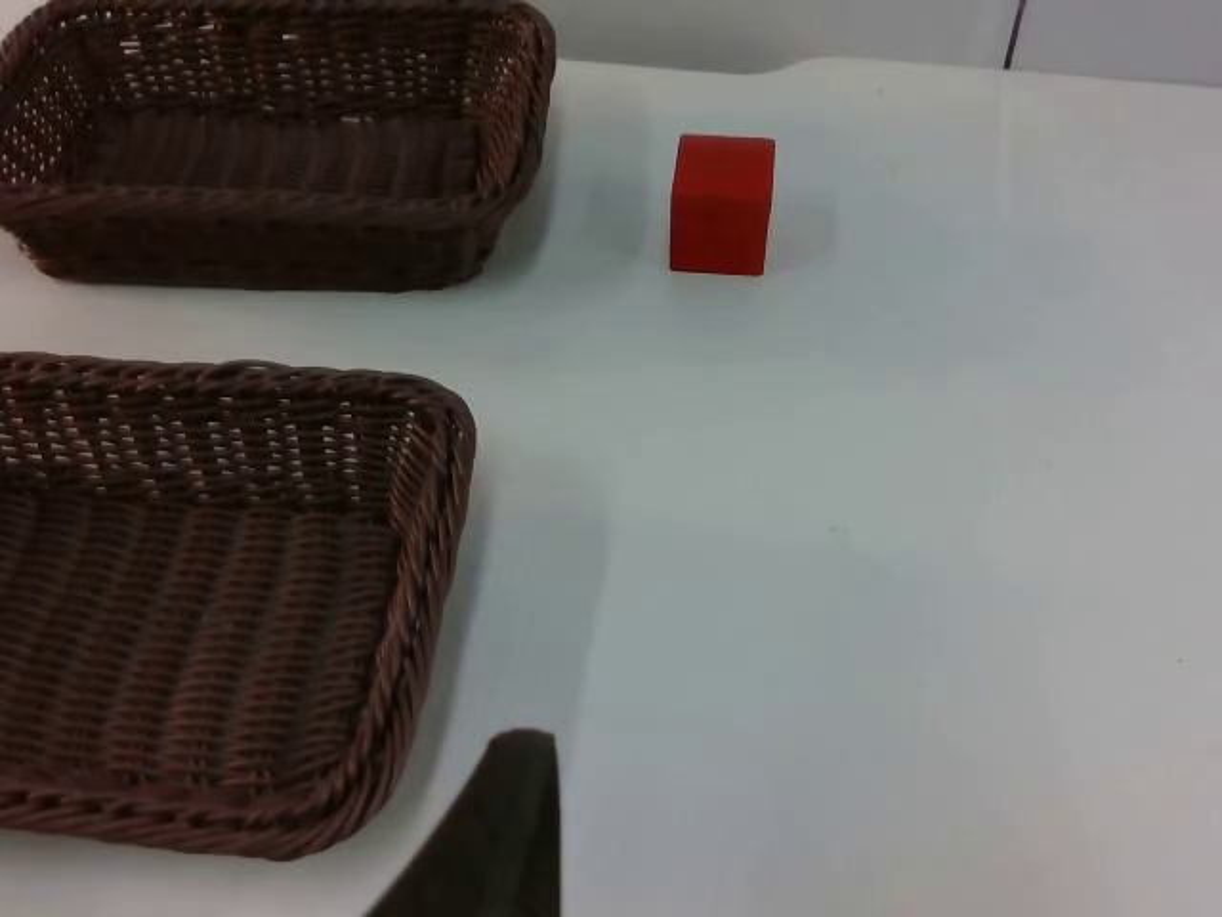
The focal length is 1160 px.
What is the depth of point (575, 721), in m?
0.435
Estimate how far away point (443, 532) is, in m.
0.413
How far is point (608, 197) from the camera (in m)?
0.644
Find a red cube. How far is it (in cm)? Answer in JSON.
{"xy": [722, 201], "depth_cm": 56.3}
